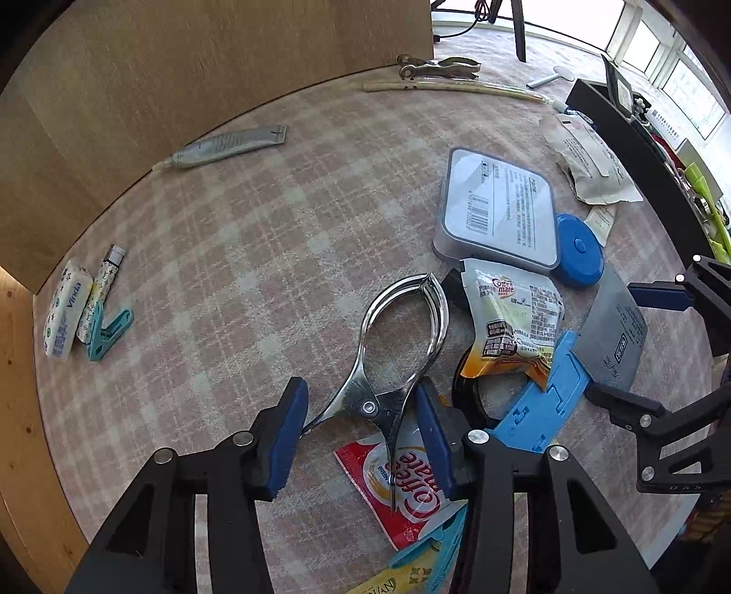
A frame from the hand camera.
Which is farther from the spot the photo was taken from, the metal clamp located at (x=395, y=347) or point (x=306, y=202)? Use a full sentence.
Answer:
Comparing the metal clamp located at (x=395, y=347) with point (x=306, y=202), the object at greater depth is point (x=306, y=202).
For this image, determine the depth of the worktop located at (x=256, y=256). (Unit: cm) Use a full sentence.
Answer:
Looking through the camera, the worktop located at (x=256, y=256) is about 14.8cm away.
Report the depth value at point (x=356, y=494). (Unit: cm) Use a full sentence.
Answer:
The camera is separated from point (x=356, y=494) by 11.3cm.
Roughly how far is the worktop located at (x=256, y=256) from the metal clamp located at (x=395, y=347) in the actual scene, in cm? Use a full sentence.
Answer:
A straight line from the worktop located at (x=256, y=256) to the metal clamp located at (x=395, y=347) would be 9.1cm long.
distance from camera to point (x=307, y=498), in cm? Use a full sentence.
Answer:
Along the camera's viewing axis, point (x=307, y=498) is 11.3cm out.
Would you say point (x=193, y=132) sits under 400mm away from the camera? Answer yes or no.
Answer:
yes
